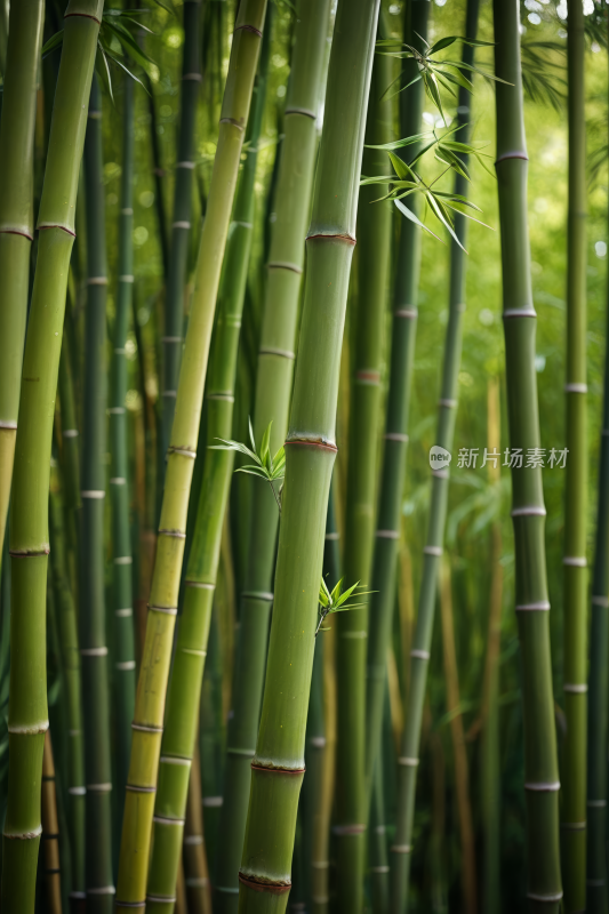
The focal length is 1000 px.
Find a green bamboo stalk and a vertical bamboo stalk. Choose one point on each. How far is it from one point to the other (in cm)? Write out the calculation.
Green bamboo stalk: pixel (208, 534), depth ≈ 203.8 cm
Vertical bamboo stalk: pixel (120, 459), depth ≈ 247.7 cm
Gap across the image ≈ 30.1 cm
Depth gap = 247.7 − 203.8 = 43.9 cm
Distance = √(gap across the image² + depth gap²) = √(30.1² + 43.9²) = 53.2 cm
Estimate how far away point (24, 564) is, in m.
1.72
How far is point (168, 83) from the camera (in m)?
2.72
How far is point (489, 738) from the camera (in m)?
3.09
